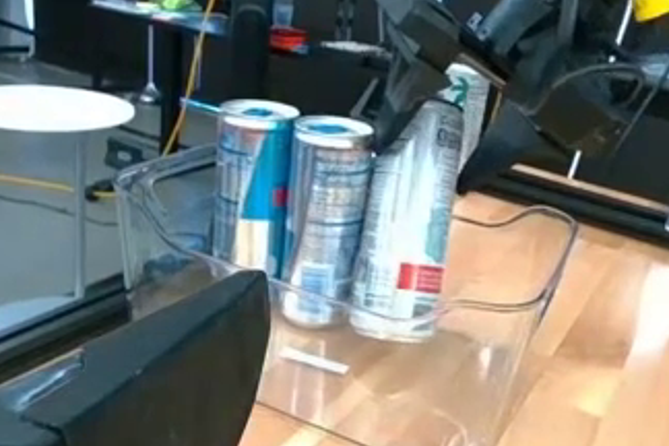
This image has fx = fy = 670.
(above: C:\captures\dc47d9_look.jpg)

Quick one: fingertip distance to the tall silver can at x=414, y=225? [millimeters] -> 275 mm.
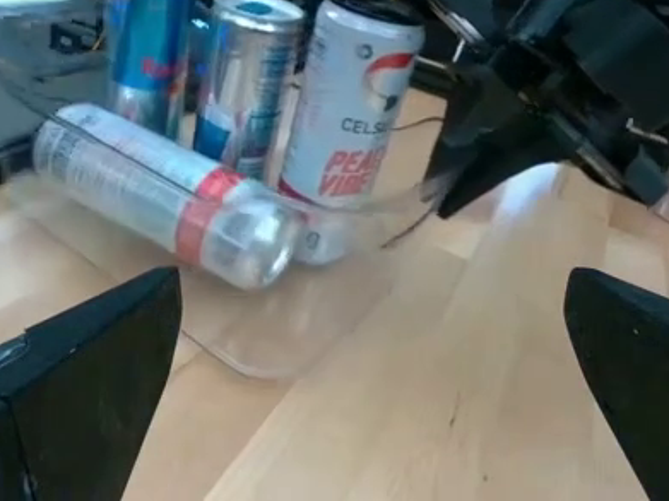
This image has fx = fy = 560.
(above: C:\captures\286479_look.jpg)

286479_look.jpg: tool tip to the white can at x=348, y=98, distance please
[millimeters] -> 200 mm.
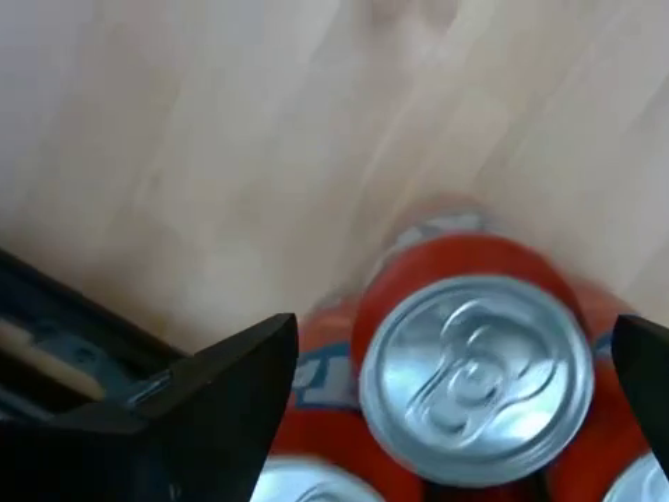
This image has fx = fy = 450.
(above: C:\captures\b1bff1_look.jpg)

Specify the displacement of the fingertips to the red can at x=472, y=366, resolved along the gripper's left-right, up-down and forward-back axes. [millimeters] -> 8 mm to the right; 10 mm down; 1 mm forward.
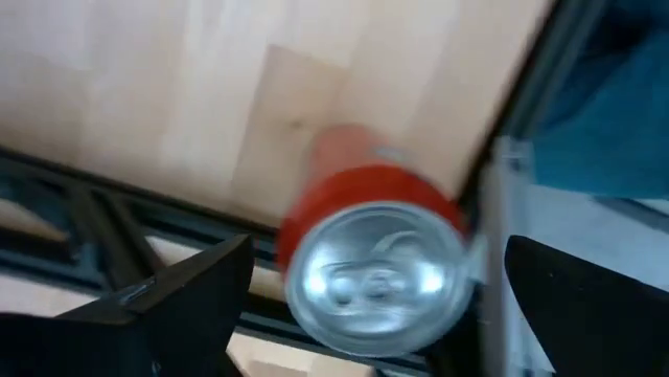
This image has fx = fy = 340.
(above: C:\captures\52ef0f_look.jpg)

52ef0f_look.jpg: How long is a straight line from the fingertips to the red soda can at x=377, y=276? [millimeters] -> 12 mm.
